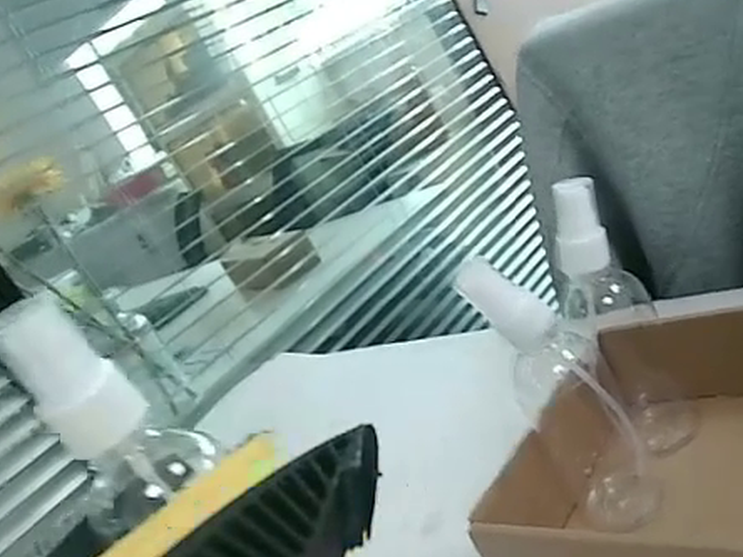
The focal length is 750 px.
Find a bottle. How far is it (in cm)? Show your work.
Position in the image: (554, 367)
Edge pixels: (524, 409), (599, 368)
Apparent span = √((599 − 524)² + (409 − 368)²) = 85 px
True span ≈ 3.7 cm
Distance from the camera = focal length × true span ÷ apparent span = 750 × 3.7 ÷ 85 = 32.6 cm
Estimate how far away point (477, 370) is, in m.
0.566
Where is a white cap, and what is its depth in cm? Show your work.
Position in the image: (86, 400)
Edge pixels: (5, 311), (121, 439)
Apparent span = √((121 − 5)² + (439 − 311)²) = 173 px
True span ≈ 4.2 cm
Distance from the camera = focal length × true span ÷ apparent span = 750 × 4.2 ÷ 173 = 18.2 cm
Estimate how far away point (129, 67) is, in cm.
80.3
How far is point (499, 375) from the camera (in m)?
0.543
